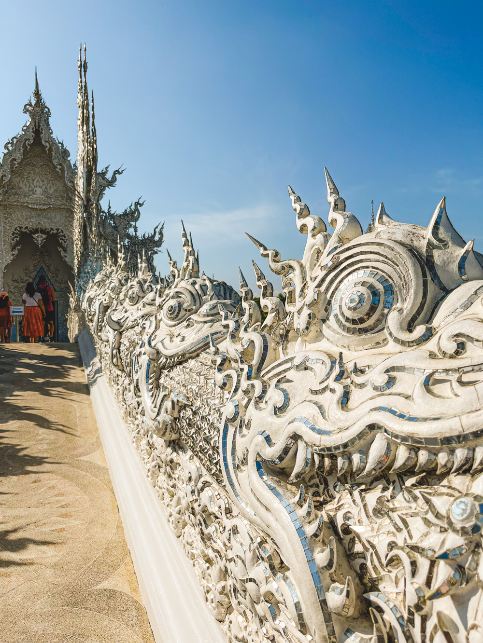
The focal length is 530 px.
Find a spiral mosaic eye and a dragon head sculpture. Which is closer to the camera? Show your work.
Spiral mosaic eye: at (370, 293), depth ≈ 171.7 cm
Dragon head sculpture: at (178, 335), depth ≈ 322.5 cm
Comparison: 171.7 < 322.5
Closer to the camera: spiral mosaic eye
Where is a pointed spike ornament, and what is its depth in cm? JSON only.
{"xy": [442, 229], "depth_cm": 167.0}
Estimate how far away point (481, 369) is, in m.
1.406
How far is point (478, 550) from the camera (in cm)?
126.3
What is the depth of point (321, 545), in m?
1.576
